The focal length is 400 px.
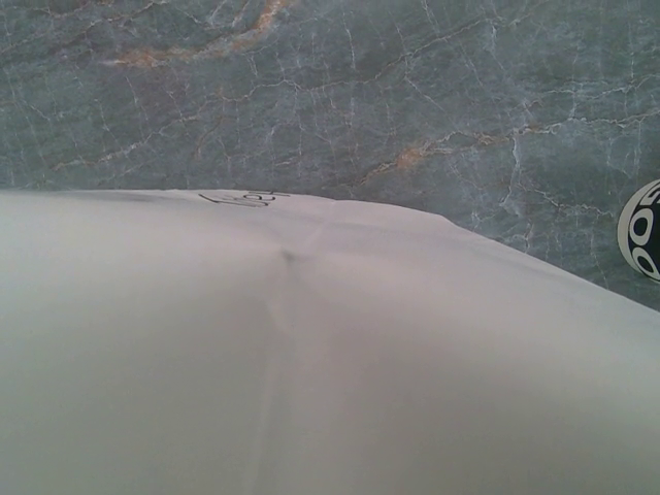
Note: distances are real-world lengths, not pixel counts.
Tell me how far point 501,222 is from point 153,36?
22.9 cm

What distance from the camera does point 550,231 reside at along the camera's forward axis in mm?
238

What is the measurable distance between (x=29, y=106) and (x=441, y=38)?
0.244 meters

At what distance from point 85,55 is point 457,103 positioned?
0.713 feet

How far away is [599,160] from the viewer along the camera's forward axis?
23.2cm

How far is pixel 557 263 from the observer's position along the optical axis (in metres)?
0.240

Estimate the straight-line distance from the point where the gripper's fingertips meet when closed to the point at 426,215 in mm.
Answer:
163

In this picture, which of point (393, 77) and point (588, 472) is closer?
point (588, 472)

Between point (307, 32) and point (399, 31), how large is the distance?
0.052m

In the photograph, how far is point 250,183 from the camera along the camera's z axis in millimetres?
239

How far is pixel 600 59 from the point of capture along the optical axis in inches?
8.82

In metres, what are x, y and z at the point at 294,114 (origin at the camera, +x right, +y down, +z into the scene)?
(-0.023, -0.075, 0.233)

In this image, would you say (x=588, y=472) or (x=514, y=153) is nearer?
(x=588, y=472)

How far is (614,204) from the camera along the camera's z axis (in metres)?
0.235

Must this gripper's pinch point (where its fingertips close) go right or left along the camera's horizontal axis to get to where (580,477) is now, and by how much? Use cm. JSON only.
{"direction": "right", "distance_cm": 3.5}

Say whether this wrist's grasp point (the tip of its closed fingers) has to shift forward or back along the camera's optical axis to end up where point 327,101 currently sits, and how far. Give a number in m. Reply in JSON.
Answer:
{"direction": "forward", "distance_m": 0.138}

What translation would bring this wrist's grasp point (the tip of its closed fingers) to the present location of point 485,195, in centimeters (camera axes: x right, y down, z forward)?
(8.8, -6.4, 14.3)

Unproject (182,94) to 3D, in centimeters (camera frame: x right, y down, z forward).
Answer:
(-8.9, -8.7, 23.3)

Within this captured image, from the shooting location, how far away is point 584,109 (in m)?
0.228

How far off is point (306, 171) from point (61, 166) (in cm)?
14.9

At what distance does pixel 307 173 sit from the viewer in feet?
0.779

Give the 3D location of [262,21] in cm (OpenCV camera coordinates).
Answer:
(-4.1, -12.6, 22.6)

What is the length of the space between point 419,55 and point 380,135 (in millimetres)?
49

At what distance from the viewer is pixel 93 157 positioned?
0.787 feet
